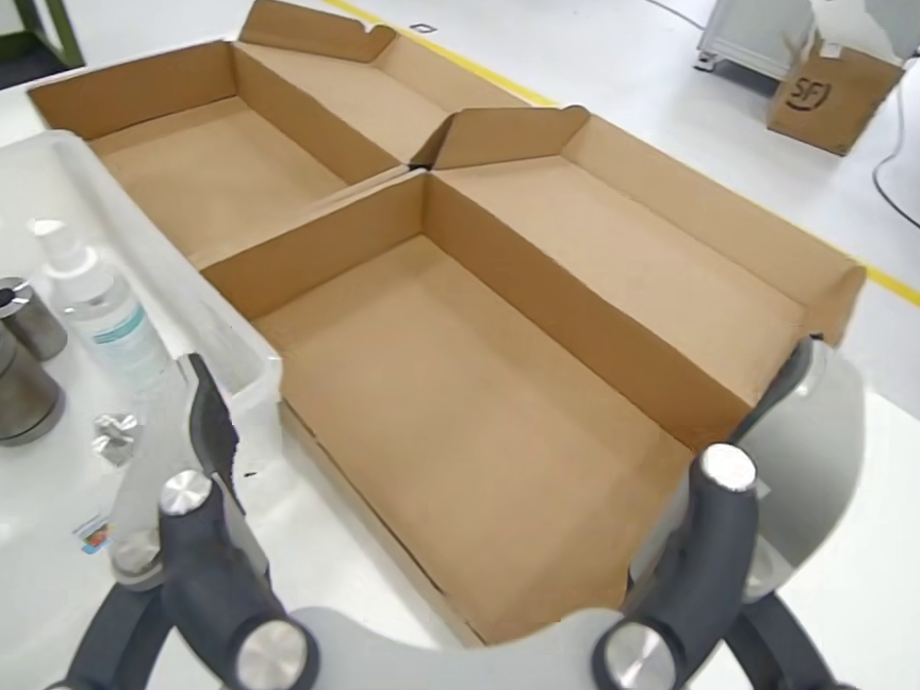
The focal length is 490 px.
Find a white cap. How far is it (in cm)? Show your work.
Position in the image: (81, 276)
Endpoints: (38, 221), (97, 296)
Span in the image = √((97 − 38)² + (296 − 221)²) = 95 px
Real span ≈ 4.5 cm
Distance = focal length × real span ÷ span in the image = 490 × 4.5 ÷ 95 = 23.2 cm
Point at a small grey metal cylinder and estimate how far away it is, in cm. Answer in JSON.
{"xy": [8, 378], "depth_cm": 27.6}
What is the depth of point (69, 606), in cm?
25.3
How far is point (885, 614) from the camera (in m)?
0.294
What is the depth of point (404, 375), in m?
0.367
